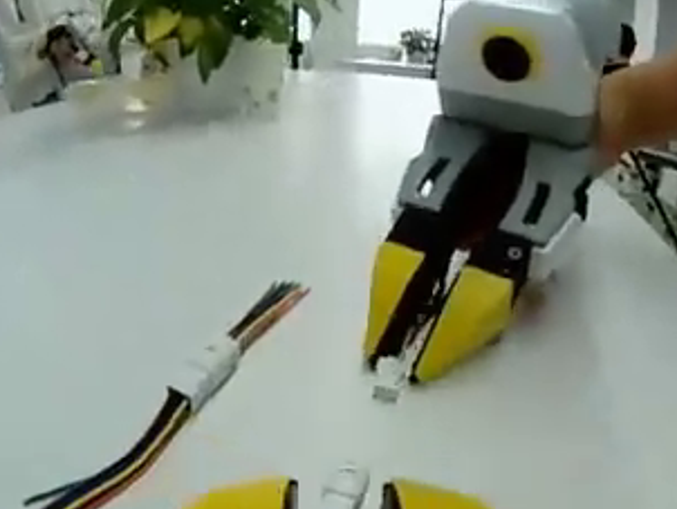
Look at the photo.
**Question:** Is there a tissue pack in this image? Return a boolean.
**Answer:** false

**Question:** Locate a white connector with one point. Not visible? Then just say null.
**Answer:** 196,377

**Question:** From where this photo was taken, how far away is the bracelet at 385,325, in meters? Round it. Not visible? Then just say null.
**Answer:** null

